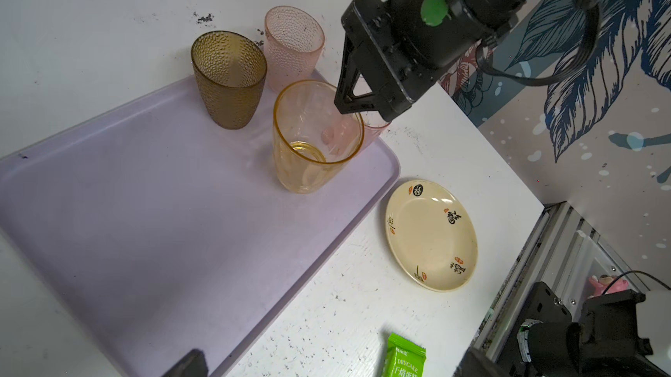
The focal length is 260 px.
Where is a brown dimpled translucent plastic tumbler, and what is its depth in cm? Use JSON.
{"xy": [229, 61], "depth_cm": 30.9}
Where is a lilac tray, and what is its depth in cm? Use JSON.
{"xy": [146, 210], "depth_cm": 26.8}
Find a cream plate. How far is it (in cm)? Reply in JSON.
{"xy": [431, 235], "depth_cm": 37.9}
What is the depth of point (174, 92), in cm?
32.2
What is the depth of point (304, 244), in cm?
31.2
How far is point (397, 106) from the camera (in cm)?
16.7
